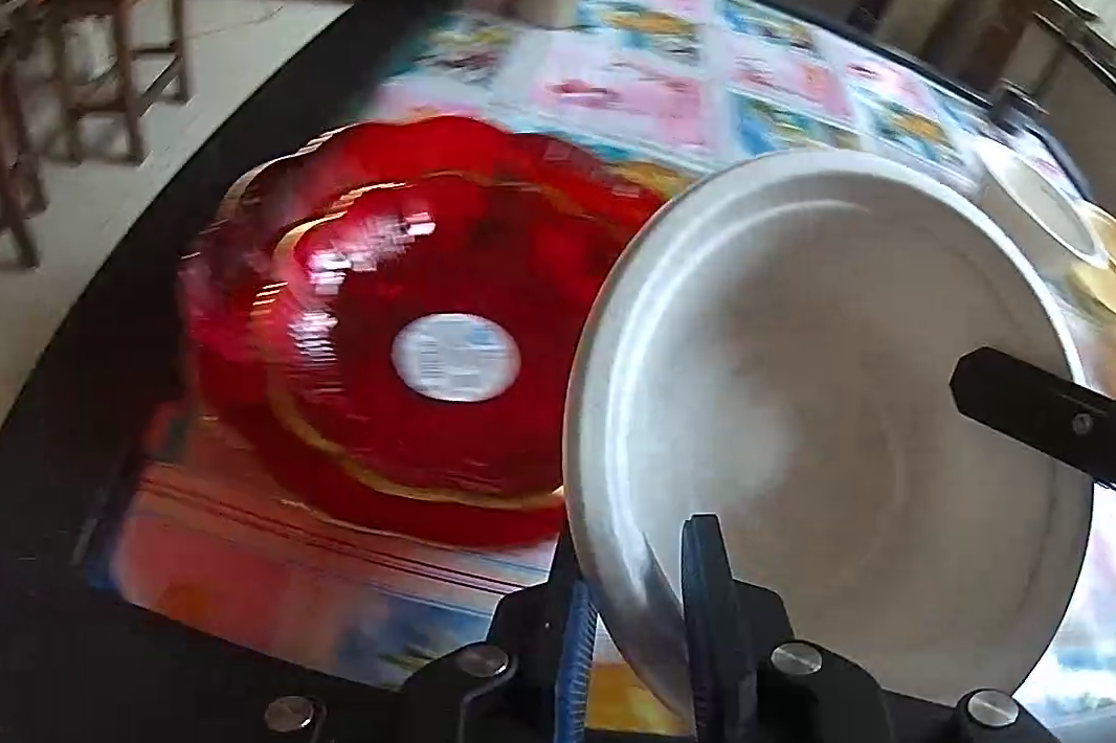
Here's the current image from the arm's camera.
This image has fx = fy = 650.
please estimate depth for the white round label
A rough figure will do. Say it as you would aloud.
two hundred forty-five millimetres

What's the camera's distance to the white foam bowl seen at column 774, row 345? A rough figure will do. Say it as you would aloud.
one hundred fifty-two millimetres

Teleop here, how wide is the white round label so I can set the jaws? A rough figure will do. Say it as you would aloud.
fifty millimetres

